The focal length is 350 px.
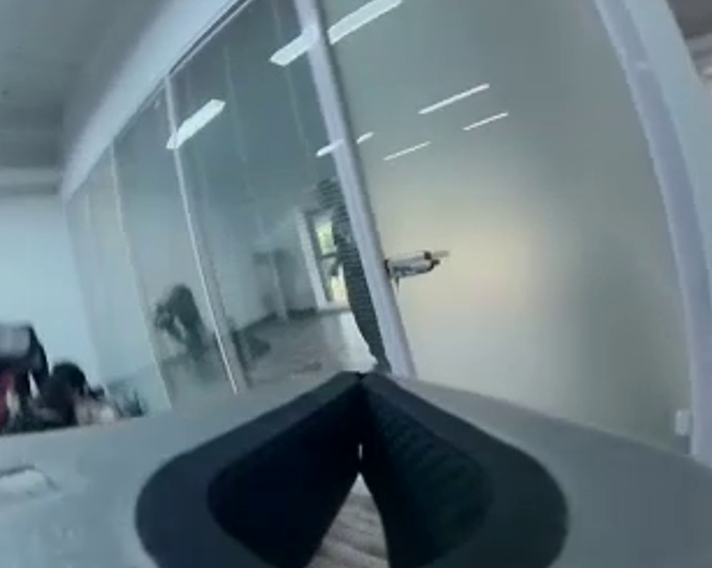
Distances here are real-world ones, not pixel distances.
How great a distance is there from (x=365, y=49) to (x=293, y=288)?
0.990 meters

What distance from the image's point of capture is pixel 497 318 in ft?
3.436

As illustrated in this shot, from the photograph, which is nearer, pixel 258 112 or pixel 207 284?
pixel 258 112

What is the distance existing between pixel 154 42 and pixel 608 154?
8.218 ft

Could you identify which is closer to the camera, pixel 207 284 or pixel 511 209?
pixel 511 209

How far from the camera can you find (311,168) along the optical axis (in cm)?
126.5

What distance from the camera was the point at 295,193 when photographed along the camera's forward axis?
52.88 inches

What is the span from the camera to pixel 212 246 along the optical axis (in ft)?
5.772

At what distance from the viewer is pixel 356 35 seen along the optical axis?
40.15 inches

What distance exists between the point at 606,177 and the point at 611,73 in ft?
0.906

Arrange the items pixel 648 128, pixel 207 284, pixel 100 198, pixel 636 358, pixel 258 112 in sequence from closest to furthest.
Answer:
pixel 648 128, pixel 636 358, pixel 258 112, pixel 207 284, pixel 100 198

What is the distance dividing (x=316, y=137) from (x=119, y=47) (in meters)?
2.271

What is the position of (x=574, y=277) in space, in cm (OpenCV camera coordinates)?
(59.9, 0.3, 88.2)

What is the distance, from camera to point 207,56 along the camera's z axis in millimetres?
1453

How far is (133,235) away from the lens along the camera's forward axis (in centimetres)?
234.1

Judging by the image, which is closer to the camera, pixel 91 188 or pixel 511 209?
pixel 511 209

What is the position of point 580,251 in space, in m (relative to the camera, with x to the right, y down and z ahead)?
(0.608, -0.064, 0.851)

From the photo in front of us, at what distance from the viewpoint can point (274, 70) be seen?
1.237 metres

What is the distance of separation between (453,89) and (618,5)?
1.696ft

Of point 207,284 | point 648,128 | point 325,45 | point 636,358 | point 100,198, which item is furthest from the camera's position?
point 100,198

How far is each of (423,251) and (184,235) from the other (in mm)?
1432

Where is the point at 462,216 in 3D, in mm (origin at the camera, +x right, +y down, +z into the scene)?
(324, -196, 1017)

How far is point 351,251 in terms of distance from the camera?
1.265 metres
